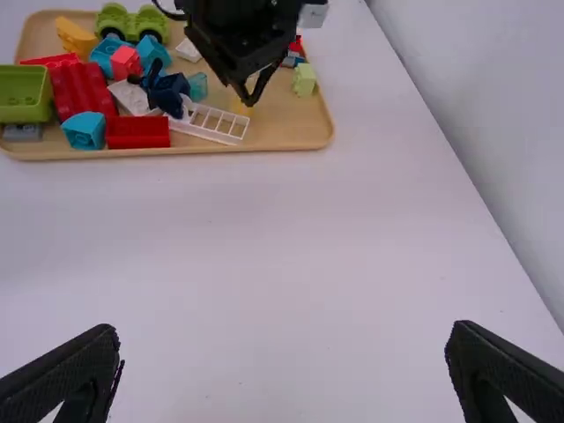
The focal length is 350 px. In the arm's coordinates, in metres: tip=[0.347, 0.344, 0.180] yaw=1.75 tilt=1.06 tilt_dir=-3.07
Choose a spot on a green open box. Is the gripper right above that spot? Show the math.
Green open box: pixel (25, 93)
Spot straight below the gripper: (235, 411)
Error right in the picture ≈ -0.248 m
Error up in the picture ≈ 0.291 m
Picture right, in the arm's axes = (cos(yaw), sin(yaw)) = (cos(1.75), sin(1.75)) = (-0.178, 0.984)
Picture up, in the arm's axes = (-sin(yaw), cos(yaw)) = (-0.984, -0.178)
Move = error right × picture right + error up × picture up = -0.248 × (-0.178, 0.984) + 0.291 × (-0.984, -0.178) = (-0.242, -0.296) m
Goal = tip + move = (0.347, 0.344) + (-0.242, -0.296) = (0.105, 0.048) m
Length of the move = √((-0.242)² + (-0.296)²) = 0.382 m
Lined up (within 0.02 m)? 0.382 ≥ 0.02, so no
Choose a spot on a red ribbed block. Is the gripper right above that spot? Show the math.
Red ribbed block: pixel (82, 91)
Spot straight below the gripper: (235, 411)
Error right in the picture ≈ -0.195 m
Error up in the picture ≈ 0.306 m
Picture right, in the arm's axes = (cos(yaw), sin(yaw)) = (cos(1.75), sin(1.75)) = (-0.178, 0.984)
Picture up, in the arm's axes = (-sin(yaw), cos(yaw)) = (-0.984, -0.178)
Move = error right × picture right + error up × picture up = -0.195 × (-0.178, 0.984) + 0.306 × (-0.984, -0.178) = (-0.266, -0.246) m
Goal = tip + move = (0.347, 0.344) + (-0.266, -0.246) = (0.081, 0.098) m
Length of the move = √((-0.266)² + (-0.246)²) = 0.362 m
Lined up (within 0.02 m)? 0.362 ≥ 0.02, so no
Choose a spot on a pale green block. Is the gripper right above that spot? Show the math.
Pale green block: pixel (304, 79)
Spot straight below the gripper: (235, 411)
Error right in the picture ≈ 0.061 m
Error up in the picture ≈ 0.386 m
Picture right, in the arm's axes = (cos(yaw), sin(yaw)) = (cos(1.75), sin(1.75)) = (-0.178, 0.984)
Picture up, in the arm's axes = (-sin(yaw), cos(yaw)) = (-0.984, -0.178)
Move = error right × picture right + error up × picture up = 0.061 × (-0.178, 0.984) + 0.386 × (-0.984, -0.178) = (-0.391, -0.009) m
Goal = tip + move = (0.347, 0.344) + (-0.391, -0.009) = (-0.044, 0.335) m
Length of the move = √((-0.391)² + (-0.009)²) = 0.391 m
Lined up (within 0.02 m)? 0.391 ≥ 0.02, so no
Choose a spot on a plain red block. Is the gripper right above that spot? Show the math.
Plain red block: pixel (137, 132)
Spot straight below the gripper: (235, 411)
Error right in the picture ≈ -0.125 m
Error up in the picture ≈ 0.256 m
Picture right, in the arm's axes = (cos(yaw), sin(yaw)) = (cos(1.75), sin(1.75)) = (-0.178, 0.984)
Picture up, in the arm's axes = (-sin(yaw), cos(yaw)) = (-0.984, -0.178)
Move = error right × picture right + error up × picture up = -0.125 × (-0.178, 0.984) + 0.256 × (-0.984, -0.178) = (-0.230, -0.169) m
Goal = tip + move = (0.347, 0.344) + (-0.230, -0.169) = (0.117, 0.175) m
Length of the move = √((-0.230)² + (-0.169)²) = 0.285 m
Lined up (within 0.02 m)? 0.285 ≥ 0.02, so no
